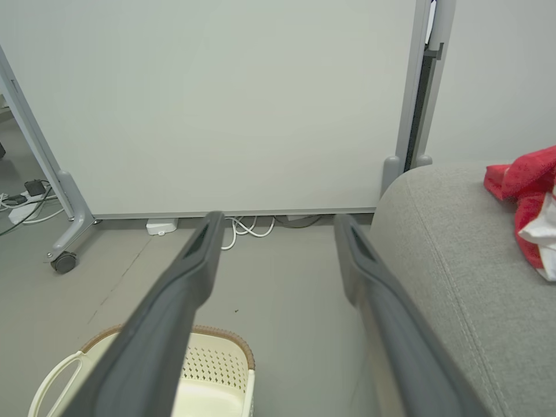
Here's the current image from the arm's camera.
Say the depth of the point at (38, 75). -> roughly 26.7 inches
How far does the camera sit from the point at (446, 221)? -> roughly 13.2 inches
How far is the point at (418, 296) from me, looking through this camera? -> roughly 11.8 inches
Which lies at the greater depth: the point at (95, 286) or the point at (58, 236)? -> the point at (58, 236)
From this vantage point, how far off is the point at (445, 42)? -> roughly 22.3 inches
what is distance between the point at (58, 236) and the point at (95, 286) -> roughly 14.2 inches
